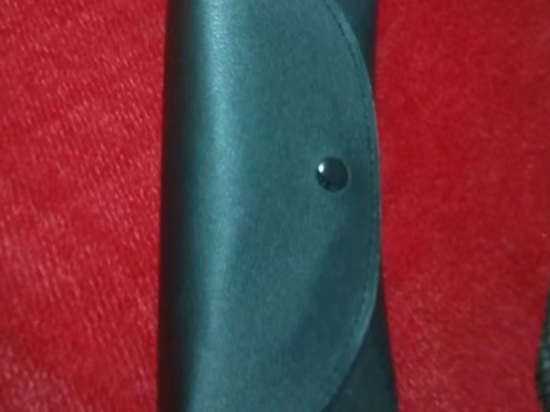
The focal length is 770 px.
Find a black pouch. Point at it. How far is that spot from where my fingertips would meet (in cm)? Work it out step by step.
Where the fingertips would meet: at (249, 342), depth ≈ 12.0 cm
Black pouch: at (275, 356), depth ≈ 20.8 cm
Forward = object depth - fingertip depth = 20.8 - 12.0 = 8.8 cm
Right of the fingertips ≈ 1.0 cm
Down from the fingertips ≈ 2.6 cm
Distance = sqrt(forward^2 + right^2 + down^2) = sqrt(8.8^2 + 1.0^2 + 2.6^2) = 9.2 cm
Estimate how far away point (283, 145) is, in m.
0.22
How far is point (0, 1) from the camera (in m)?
0.27
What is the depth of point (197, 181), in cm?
22.1
